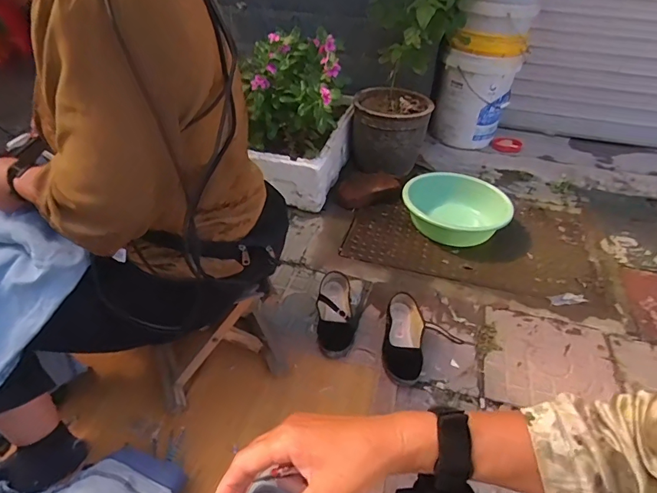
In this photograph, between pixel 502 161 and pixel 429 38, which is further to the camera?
pixel 502 161

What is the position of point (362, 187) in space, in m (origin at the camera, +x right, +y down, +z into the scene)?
(0.119, -0.208, 1.587)

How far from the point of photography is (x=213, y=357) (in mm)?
981

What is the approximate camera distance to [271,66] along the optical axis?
135.8 cm

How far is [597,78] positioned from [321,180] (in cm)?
138.1

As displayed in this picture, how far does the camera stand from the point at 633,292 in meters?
1.274

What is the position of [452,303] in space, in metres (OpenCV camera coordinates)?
(0.330, 0.153, 1.206)

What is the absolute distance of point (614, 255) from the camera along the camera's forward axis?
4.616ft

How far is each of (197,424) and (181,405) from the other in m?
0.055

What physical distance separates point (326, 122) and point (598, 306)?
0.919m

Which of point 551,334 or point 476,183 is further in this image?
point 476,183

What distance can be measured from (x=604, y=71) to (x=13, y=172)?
2.192m

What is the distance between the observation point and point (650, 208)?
1.625 m

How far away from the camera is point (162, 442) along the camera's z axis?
863 mm

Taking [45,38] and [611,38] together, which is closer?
[45,38]

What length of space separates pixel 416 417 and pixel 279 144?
1.394 m

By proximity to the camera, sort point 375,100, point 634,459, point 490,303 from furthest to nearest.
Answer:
1. point 375,100
2. point 490,303
3. point 634,459

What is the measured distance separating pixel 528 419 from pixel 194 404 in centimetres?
73.6

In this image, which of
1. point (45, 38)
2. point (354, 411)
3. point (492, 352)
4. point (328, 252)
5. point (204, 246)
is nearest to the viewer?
point (45, 38)

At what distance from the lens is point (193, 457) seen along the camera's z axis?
33.34 inches

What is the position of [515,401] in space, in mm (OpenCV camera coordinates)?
(402, 334, 970)

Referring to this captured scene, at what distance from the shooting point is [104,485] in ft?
2.264

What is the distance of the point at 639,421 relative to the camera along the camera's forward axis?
32.5 cm
